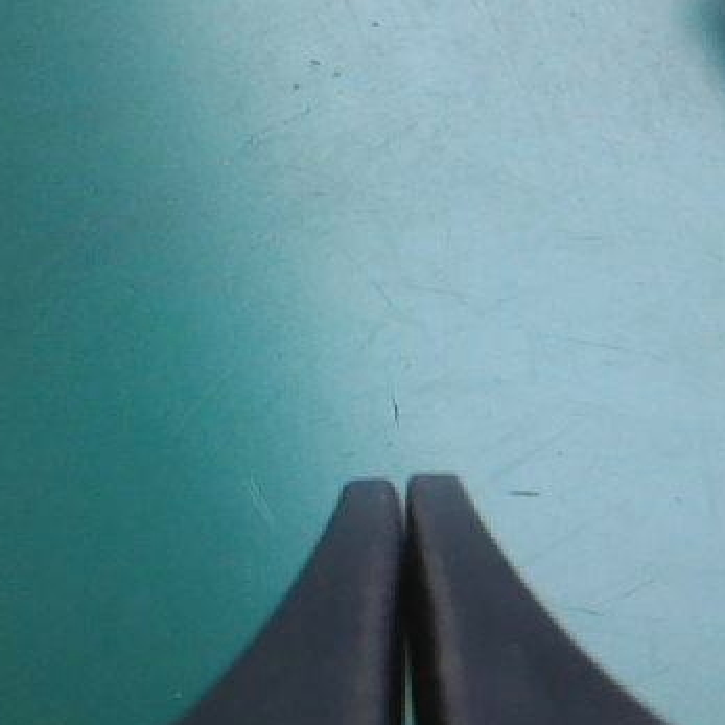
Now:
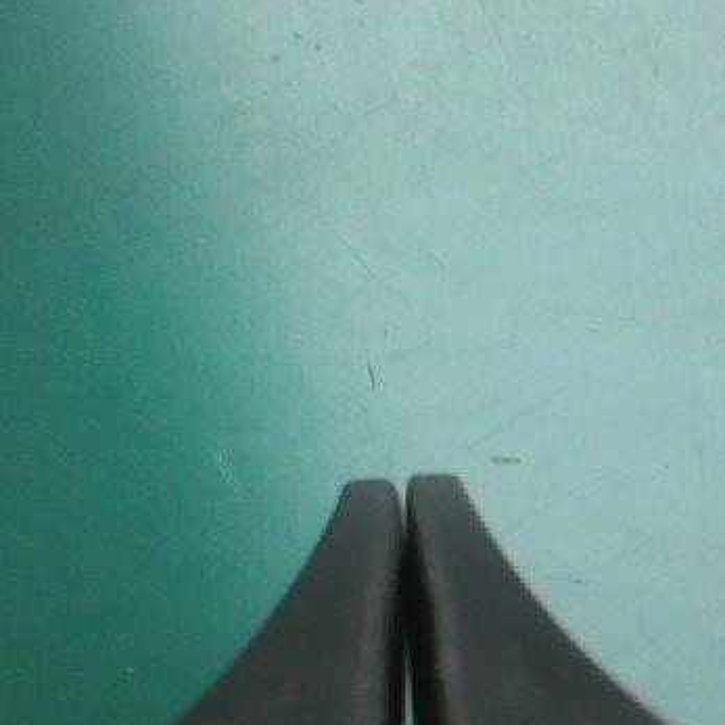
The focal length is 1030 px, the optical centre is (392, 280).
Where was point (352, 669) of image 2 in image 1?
on the gripper
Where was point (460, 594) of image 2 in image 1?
on the gripper
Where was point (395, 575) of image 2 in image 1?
on the gripper
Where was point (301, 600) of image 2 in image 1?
on the gripper
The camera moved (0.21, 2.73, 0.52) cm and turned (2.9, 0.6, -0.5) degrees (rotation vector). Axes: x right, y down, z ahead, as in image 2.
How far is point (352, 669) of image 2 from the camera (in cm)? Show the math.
In image 1: it moves with the camera, so can't triangulate
Depth ≈ 7.8 cm
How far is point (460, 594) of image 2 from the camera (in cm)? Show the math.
In image 1: it moves with the camera, so can't triangulate
Depth ≈ 8.9 cm
